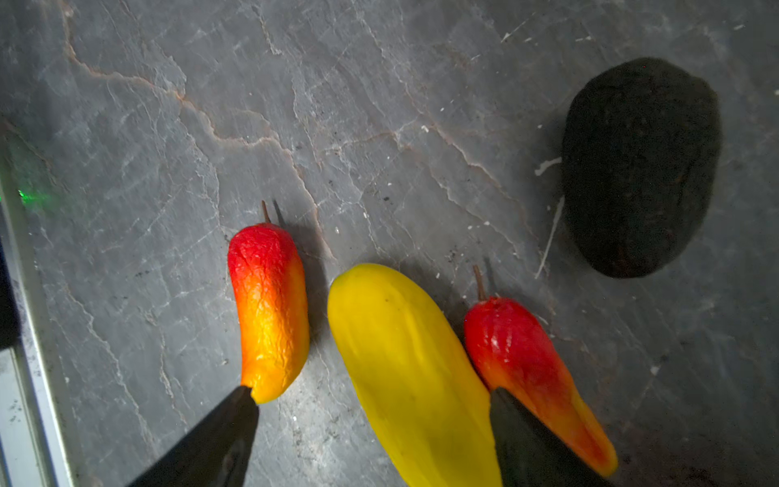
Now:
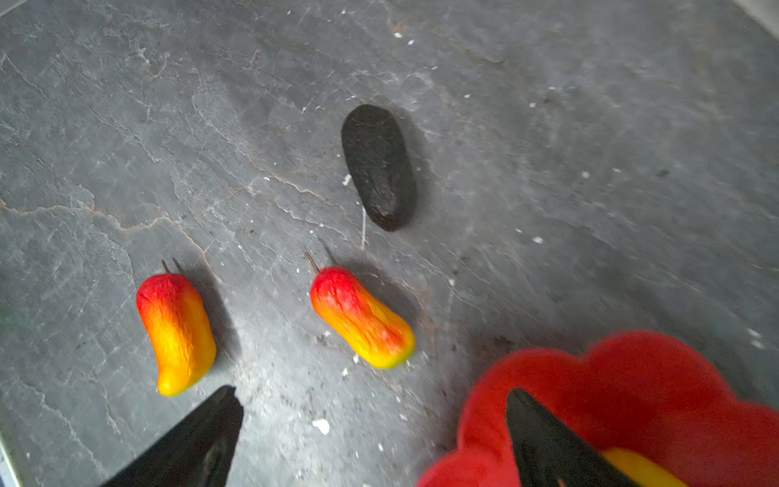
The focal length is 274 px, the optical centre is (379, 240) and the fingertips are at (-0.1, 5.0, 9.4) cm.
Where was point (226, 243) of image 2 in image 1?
[348, 204]
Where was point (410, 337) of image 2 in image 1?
[613, 456]
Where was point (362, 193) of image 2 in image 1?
[594, 206]
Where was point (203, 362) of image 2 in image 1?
[298, 365]
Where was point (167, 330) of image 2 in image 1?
[266, 315]
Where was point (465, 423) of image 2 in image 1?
out of view
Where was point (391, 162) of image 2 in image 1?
[692, 176]
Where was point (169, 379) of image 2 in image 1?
[258, 382]
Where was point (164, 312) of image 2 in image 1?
[266, 288]
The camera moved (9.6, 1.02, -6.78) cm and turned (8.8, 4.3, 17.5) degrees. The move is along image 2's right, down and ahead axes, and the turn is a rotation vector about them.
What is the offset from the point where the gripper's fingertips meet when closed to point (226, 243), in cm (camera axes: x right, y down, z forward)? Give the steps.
Match in image 1: (348, 204)
Lens distortion: small
Without the rotation = (348, 204) rotated by (-8.8, -4.3, -17.5) degrees = (324, 260)
Shift in x = 324 - 226 = 98 px
Pixels from centre = 324 - 379 = -55 px
Depth = (focal length · move right - pixels from centre · move ahead) / shift = (274 · 9.6 - (-55) · (-6.78)) / 98 = (2630.4 - 372.9) / 98 = 2257.5 / 98 = 23.0 cm
Right of the camera = (x - centre x) · depth / focal length = (226 - 379) · 23.0 / 274 = -12.8 cm
Down from the camera = (y - centre y) · depth / focal length = (243 - 240) · 23.0 / 274 = 0.3 cm
Offset = (right, down, depth) - fingertips = (-12.8, 0.3, 23.0) - (-0.1, 5.0, 9.4) = (-12.7, -4.7, 13.6) cm
Between the fingers? no
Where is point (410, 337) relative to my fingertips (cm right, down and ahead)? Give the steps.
Match in image 1: (613, 456)
Lens distortion: small
Without the rotation = (613, 456) rotated by (-8.8, -4.3, -17.5) degrees = (666, 427)
Shift in x = 666 - 410 = 256 px
Pixels from centre = 666 - 379 = 287 px
Depth = (focal length · move right - pixels from centre · move ahead) / shift = (274 · 9.6 - 287 · (-6.78)) / 256 = (2630.4 - (-1945.86)) / 256 = 4576.26 / 256 = 17.9 cm
Right of the camera ≈ 2.1 cm
Down from the camera ≈ 6.0 cm
Offset = (right, down, depth) - fingertips = (2.1, 6.0, 17.9) - (-0.1, 5.0, 9.4) = (2.2, 1.0, 8.5) cm
Between the fingers? no
